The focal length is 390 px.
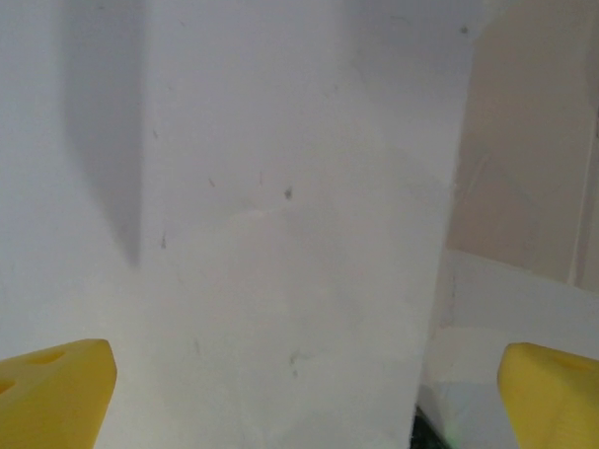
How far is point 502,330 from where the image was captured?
1.394 ft

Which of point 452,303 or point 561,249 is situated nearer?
point 561,249

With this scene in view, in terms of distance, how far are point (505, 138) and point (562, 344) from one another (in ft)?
0.772

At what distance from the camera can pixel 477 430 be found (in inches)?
17.93

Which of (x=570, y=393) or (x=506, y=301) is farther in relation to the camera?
(x=506, y=301)

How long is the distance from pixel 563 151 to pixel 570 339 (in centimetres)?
17.0

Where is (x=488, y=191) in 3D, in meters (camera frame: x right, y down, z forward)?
(0.234, -0.040, 0.475)

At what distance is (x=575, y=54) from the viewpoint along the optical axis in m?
0.353

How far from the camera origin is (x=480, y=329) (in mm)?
469

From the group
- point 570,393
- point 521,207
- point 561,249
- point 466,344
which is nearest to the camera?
point 570,393

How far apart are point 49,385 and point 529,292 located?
1.381 ft

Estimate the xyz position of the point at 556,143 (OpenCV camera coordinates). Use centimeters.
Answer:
(24.6, -7.8, 36.7)

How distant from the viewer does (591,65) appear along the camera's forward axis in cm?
33.3

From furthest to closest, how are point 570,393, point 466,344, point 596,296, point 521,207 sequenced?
point 466,344
point 521,207
point 596,296
point 570,393

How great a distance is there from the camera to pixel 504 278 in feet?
1.406

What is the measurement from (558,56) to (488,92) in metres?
0.121

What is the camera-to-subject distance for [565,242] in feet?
1.132

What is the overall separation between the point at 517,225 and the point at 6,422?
0.453 m

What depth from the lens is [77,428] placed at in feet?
0.267

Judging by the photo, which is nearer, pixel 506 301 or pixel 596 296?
pixel 596 296

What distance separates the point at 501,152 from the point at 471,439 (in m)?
0.347

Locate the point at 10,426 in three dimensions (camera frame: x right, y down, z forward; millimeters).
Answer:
(-48, 33, 64)

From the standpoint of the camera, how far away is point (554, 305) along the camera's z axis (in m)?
0.352
